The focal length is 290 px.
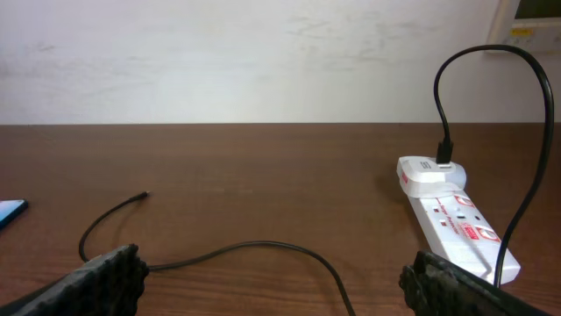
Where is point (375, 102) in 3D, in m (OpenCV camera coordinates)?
(0.203, -0.114, 0.590)

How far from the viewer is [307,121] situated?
2.047 feet

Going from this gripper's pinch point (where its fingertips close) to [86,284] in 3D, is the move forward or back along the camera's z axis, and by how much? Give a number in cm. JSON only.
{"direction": "back", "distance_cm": 2.6}

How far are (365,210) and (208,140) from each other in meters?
0.340

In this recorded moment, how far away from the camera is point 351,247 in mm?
314

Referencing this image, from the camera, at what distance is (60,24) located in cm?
56.2

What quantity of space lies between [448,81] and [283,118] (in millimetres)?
337

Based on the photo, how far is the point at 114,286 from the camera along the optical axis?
80 mm

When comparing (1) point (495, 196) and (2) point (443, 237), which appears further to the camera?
(1) point (495, 196)

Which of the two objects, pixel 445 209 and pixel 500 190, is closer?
pixel 445 209

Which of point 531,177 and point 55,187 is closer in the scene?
point 531,177

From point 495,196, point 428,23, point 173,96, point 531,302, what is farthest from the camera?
point 173,96

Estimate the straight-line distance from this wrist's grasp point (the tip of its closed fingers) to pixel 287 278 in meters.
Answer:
0.209

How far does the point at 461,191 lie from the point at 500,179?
0.128m

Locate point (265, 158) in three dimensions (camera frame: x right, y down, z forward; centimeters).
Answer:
(-2.2, 0.2, 49.7)

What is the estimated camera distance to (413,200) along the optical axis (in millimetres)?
357

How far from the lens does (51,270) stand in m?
0.305

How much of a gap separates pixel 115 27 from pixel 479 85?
0.727 m

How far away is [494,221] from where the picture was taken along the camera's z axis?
34.1 centimetres

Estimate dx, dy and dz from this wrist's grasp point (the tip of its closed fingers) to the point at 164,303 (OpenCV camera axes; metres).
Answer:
(-0.107, 0.103, 0.172)

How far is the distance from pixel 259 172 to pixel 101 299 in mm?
386

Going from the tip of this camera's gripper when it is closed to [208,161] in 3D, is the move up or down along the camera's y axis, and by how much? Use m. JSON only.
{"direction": "up", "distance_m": 0.027}

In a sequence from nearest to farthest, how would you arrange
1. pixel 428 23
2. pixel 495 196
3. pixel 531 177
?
pixel 495 196
pixel 531 177
pixel 428 23

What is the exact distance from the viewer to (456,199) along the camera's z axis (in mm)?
336

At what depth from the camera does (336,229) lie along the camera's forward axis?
0.341m

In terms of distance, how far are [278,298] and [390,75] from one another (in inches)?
18.56

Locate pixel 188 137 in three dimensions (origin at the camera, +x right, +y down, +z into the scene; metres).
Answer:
(-0.186, -0.041, 0.588)
